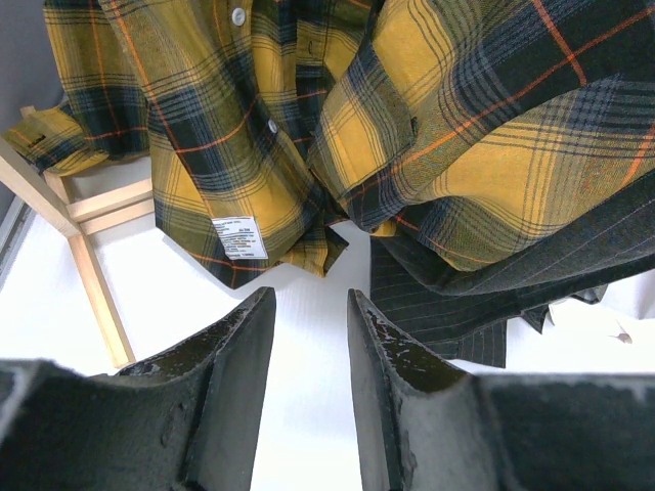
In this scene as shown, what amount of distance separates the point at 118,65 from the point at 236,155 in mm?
142

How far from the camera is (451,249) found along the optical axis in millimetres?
234

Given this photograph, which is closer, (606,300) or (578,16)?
(578,16)

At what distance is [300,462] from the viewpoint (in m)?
0.35

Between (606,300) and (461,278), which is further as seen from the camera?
(606,300)

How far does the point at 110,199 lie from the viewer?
0.36 meters

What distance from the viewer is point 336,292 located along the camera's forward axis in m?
0.40

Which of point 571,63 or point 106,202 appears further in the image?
point 106,202

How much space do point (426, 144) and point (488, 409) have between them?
0.17 meters

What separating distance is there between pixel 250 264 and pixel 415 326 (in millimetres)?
160

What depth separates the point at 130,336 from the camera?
1.164 ft

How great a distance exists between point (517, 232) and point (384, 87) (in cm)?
9.6

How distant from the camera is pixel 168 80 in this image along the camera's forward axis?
0.782ft

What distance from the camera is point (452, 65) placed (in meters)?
0.16

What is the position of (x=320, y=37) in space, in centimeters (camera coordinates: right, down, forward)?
(-0.5, -16.9, 32.0)

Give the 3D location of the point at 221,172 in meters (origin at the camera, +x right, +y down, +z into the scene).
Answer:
(-0.075, -0.054, 0.284)

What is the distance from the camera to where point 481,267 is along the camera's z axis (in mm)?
242

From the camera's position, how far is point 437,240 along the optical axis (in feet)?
0.78

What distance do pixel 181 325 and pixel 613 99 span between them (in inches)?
13.70

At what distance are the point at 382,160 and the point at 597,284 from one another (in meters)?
0.14

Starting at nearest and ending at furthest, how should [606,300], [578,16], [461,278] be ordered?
[578,16] → [461,278] → [606,300]

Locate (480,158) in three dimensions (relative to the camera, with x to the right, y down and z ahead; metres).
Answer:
(0.067, -0.039, 0.174)

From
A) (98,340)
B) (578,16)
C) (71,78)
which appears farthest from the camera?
(98,340)
